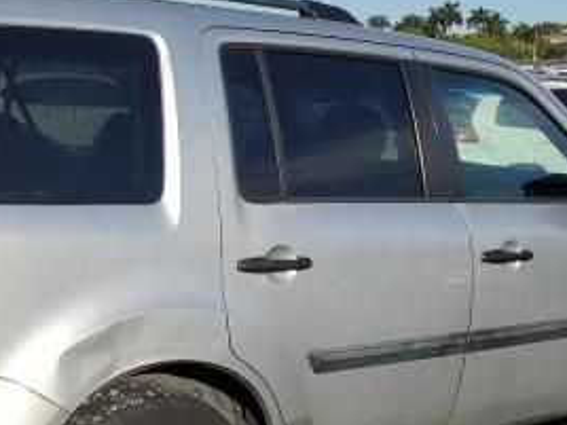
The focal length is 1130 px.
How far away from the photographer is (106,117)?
3189 millimetres

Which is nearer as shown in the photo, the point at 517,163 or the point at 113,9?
the point at 113,9

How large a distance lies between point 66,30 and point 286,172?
2.70 ft

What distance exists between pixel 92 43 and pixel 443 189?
1422 mm

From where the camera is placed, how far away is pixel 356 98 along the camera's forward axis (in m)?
3.87

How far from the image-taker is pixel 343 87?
3.84 meters

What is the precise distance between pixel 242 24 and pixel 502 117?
1.34 m

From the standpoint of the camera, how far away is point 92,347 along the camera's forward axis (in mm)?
2957

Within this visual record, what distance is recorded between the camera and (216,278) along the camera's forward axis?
10.6 feet

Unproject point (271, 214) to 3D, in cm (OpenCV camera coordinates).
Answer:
(-4, 1, 343)

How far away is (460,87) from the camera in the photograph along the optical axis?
4.26 metres

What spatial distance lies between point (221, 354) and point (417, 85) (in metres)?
1.36

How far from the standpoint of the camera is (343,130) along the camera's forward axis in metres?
3.79

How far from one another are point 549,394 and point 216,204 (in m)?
1.81

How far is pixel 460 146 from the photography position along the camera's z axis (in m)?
4.13

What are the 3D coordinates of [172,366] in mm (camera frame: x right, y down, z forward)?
(-320, 445, 3221)

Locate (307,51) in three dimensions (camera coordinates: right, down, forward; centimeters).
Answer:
(8, -52, 376)

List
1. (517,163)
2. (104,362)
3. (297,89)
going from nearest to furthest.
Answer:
1. (104,362)
2. (297,89)
3. (517,163)

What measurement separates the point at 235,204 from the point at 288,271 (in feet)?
0.87

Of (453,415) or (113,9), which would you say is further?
(453,415)

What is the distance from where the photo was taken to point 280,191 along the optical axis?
3.49 meters

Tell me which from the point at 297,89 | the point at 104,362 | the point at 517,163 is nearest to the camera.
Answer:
the point at 104,362

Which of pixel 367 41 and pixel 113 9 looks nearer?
pixel 113 9
